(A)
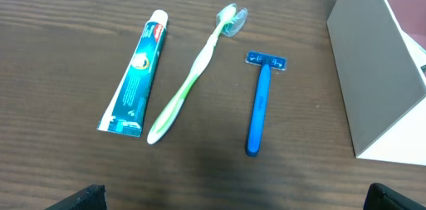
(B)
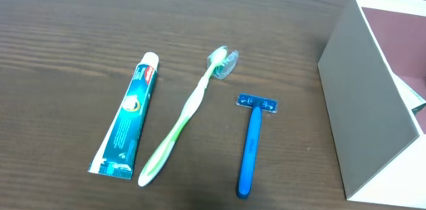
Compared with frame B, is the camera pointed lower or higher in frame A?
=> lower
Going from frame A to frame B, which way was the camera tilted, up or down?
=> up
